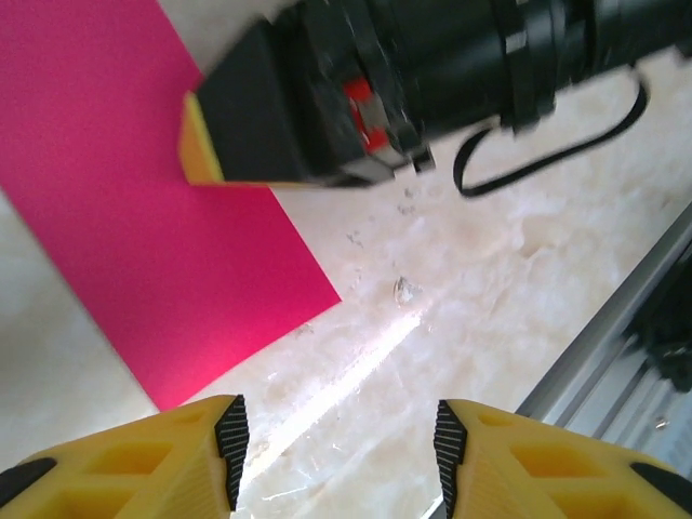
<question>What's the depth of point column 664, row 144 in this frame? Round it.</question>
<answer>About 35 centimeters</answer>
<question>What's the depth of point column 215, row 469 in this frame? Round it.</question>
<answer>About 7 centimeters</answer>
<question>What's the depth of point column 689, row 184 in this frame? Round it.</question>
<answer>About 36 centimeters</answer>
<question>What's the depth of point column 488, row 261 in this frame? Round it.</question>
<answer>About 26 centimeters</answer>
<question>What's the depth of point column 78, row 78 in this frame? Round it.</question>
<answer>About 18 centimeters</answer>
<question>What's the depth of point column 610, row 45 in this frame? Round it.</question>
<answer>About 13 centimeters</answer>
